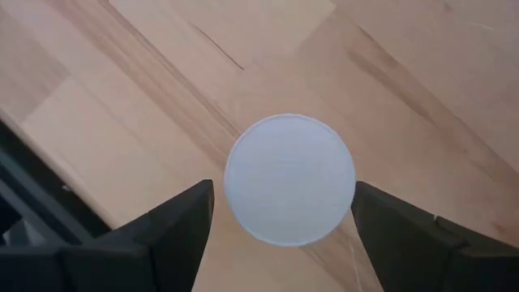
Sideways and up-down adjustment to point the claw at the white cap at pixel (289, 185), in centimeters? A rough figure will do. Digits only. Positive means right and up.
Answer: 0, 1
